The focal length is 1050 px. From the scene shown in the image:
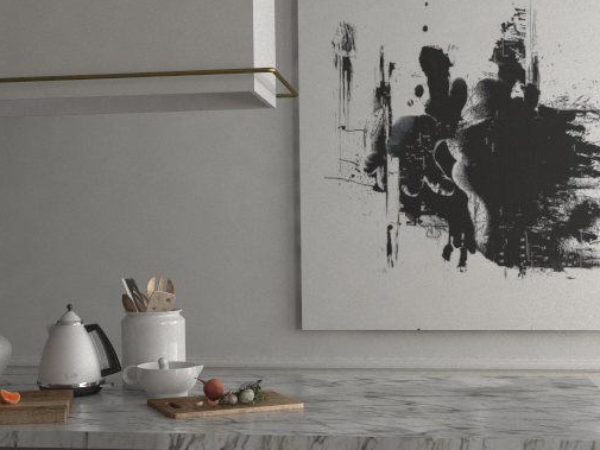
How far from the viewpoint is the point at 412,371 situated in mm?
4094

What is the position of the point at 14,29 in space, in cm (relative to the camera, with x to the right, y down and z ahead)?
(-71, -49, 262)

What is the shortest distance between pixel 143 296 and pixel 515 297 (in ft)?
5.46

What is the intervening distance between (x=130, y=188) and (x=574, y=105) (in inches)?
68.4

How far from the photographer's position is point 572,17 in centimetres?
399

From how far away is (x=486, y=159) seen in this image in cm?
402

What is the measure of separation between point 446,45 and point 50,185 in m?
1.66

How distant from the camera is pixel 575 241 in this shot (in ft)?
13.1

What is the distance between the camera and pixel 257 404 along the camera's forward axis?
2.48 m

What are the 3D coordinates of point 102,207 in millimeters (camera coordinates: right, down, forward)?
(-796, -72, 4222)

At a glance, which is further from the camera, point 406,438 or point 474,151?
point 474,151

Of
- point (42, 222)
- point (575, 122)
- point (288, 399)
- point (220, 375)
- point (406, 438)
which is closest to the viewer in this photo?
point (406, 438)

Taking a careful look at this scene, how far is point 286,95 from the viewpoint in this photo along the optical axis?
300cm

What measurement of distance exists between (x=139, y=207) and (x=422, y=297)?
117 centimetres

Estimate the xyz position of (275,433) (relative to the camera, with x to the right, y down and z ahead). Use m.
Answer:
(-0.05, 0.44, 2.19)

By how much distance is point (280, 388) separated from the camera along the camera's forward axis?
278 cm

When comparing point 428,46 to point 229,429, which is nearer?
point 229,429

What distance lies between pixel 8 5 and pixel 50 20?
12 cm

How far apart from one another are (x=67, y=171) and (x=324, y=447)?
2.39 m

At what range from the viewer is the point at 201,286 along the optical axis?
4.18 metres

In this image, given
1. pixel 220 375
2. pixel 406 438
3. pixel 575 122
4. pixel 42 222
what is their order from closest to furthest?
pixel 406 438, pixel 220 375, pixel 575 122, pixel 42 222

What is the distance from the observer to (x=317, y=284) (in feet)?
13.4

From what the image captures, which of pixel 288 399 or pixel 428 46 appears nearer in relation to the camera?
pixel 288 399
